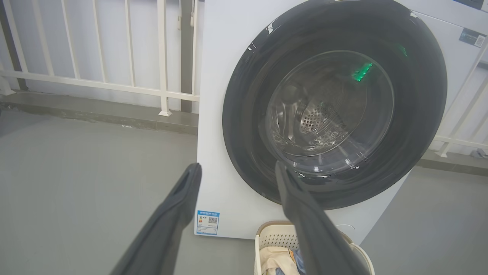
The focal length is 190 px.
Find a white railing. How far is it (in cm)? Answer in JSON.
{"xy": [50, 75], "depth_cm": 106.6}
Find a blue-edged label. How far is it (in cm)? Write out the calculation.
Pixel: (207, 218)
Edges: (196, 221), (217, 224)
Size in the image = sqrt((217 - 196)**2 + (224 - 221)**2) = 21 px
True size ~ 6.3 cm
Distance = focal length * true size / size in the image = 190 * 6.3 / 21 = 57.0 cm
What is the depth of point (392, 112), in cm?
40.6
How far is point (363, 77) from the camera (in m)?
0.41
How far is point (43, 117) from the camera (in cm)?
114.7
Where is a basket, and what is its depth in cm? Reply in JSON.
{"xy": [276, 233], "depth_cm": 54.6}
